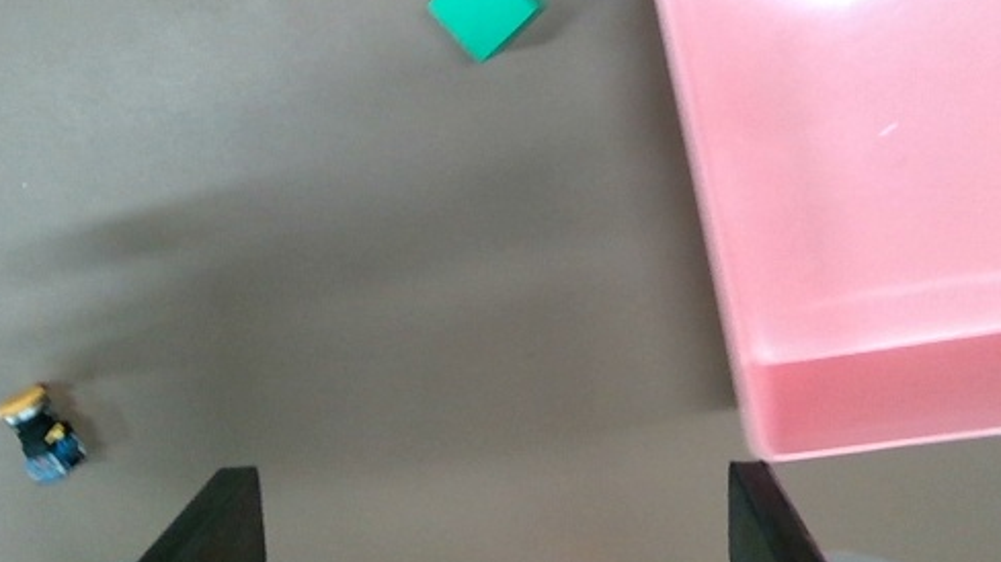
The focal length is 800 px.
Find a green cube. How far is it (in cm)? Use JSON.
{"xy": [485, 5], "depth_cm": 47.5}
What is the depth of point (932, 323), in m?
0.54
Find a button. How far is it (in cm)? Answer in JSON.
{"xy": [39, 433], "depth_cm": 65.9}
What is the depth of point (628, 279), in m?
0.56
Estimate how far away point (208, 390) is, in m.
0.65
